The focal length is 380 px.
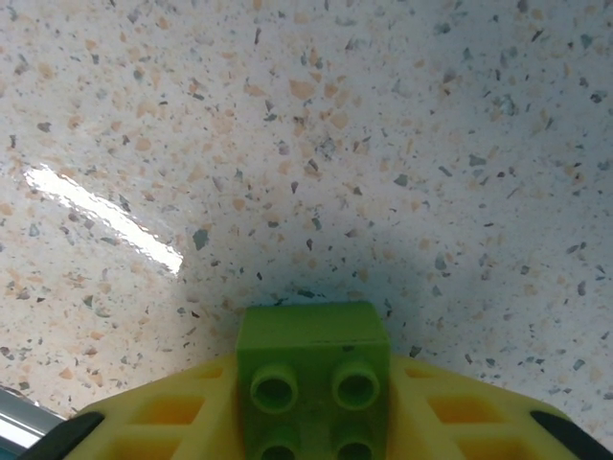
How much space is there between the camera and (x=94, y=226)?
0.086m

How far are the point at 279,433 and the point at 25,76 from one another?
91 millimetres

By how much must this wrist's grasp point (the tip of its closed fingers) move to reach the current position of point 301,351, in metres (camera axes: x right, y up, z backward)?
(-0.003, 0.011, 0.017)

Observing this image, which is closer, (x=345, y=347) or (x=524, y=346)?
(x=345, y=347)

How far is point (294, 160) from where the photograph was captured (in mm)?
85

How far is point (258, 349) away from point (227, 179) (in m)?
0.038

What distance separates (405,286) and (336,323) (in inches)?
0.85

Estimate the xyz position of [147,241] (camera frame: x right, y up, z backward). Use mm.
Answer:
(-38, -2, -88)

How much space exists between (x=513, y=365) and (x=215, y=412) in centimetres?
8.1

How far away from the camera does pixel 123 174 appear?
0.274ft

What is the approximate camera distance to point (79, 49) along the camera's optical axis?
0.077m

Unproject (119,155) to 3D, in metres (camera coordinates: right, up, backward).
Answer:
(-0.042, 0.017, -0.082)

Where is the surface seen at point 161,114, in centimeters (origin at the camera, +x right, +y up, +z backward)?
(-3.2, 2.6, -8.1)

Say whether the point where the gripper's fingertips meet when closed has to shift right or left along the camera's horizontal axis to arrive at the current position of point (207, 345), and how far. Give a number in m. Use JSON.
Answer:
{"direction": "left", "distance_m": 0.027}

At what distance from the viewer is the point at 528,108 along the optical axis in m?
0.084

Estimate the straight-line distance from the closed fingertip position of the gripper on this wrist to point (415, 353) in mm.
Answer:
28

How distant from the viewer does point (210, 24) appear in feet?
0.251

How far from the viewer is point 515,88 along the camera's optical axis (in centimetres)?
8.3

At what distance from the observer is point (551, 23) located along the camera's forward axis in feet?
0.261

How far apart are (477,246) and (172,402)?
76mm

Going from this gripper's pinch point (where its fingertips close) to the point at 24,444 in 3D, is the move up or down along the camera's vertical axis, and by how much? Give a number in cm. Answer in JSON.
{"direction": "down", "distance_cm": 2.3}

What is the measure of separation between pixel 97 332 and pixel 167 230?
0.033 m

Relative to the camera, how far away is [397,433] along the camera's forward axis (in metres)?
0.071
